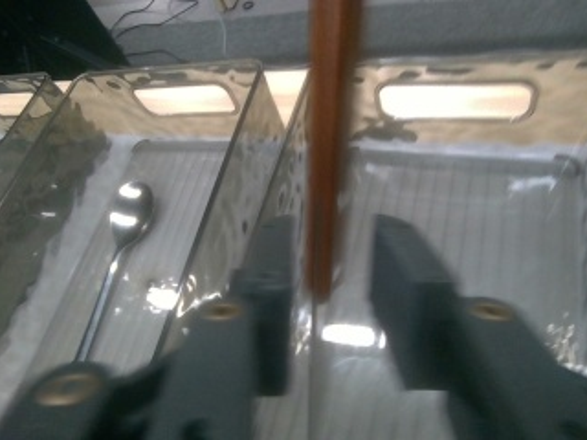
[INFO] estimated 3D distance, the point at <55, 285> to the brown wooden-handled knife at <327, 138>: 29.3 centimeters
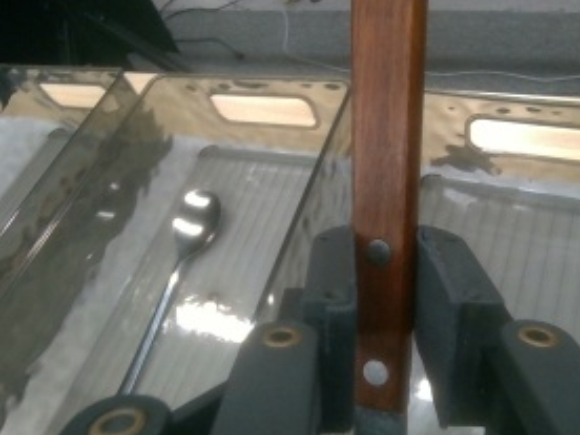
[INFO] estimated 3D distance, the handle at <387, 137> to the point at <120, 377>: 27.7 centimeters
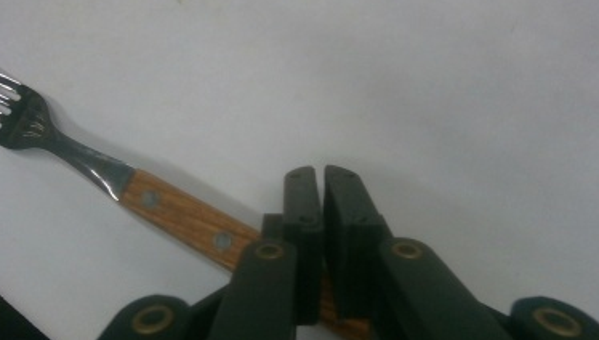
[INFO] estimated 3D distance, the point at <309, 265> to the point at <50, 206>: 11.1 centimeters
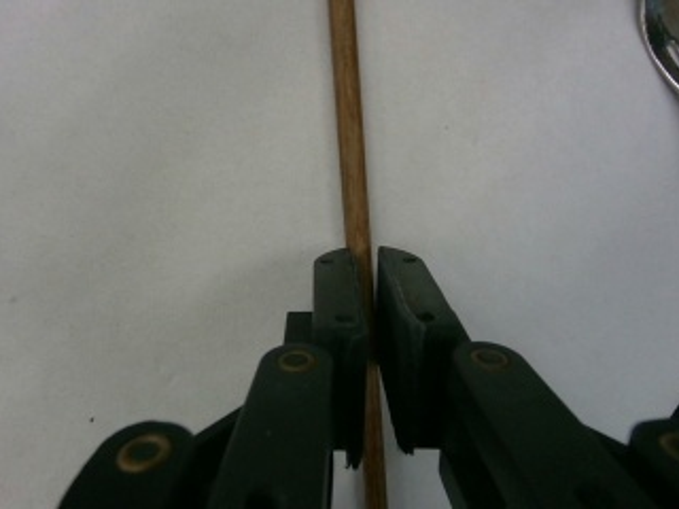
[INFO] estimated 3D distance, the thin brown wooden chopstick at <349, 128> to the point at <576, 109>: 5.9 centimeters
